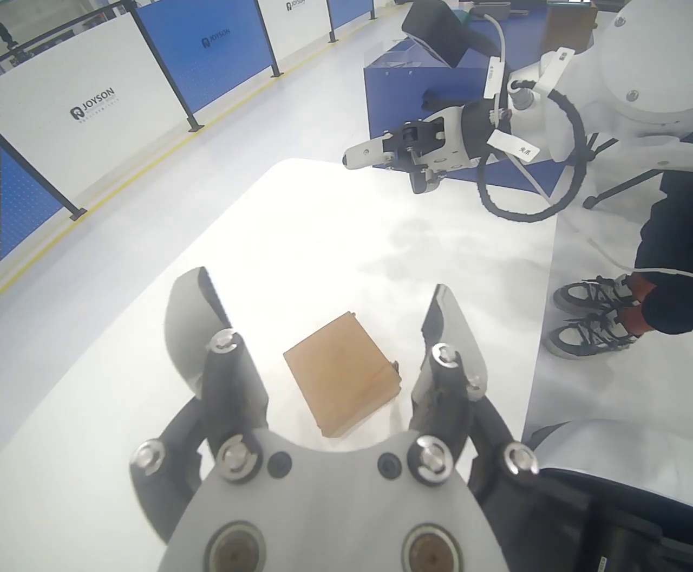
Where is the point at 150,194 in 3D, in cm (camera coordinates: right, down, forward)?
(-161.3, -78.5, 217.2)

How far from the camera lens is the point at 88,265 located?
1.80m

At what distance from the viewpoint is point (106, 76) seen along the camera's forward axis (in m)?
1.93

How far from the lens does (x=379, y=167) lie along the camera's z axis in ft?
1.79

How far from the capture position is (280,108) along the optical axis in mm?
2645

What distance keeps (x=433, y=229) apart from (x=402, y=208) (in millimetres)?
75

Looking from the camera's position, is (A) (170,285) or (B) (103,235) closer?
(A) (170,285)

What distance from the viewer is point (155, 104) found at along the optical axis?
2312mm

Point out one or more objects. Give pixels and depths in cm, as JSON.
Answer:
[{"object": "carton", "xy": [341, 374], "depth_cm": 22.3}]

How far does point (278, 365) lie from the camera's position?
338mm

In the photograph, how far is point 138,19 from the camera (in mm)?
1923

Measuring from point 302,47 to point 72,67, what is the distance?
274.5cm

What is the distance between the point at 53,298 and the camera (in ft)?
5.54

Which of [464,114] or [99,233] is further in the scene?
[99,233]

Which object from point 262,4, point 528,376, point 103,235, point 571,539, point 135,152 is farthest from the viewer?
point 262,4

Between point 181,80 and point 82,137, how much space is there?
3.461 ft

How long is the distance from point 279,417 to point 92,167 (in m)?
3.07

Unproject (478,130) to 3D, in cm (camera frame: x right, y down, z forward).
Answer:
(12.2, -13.4, 21.7)
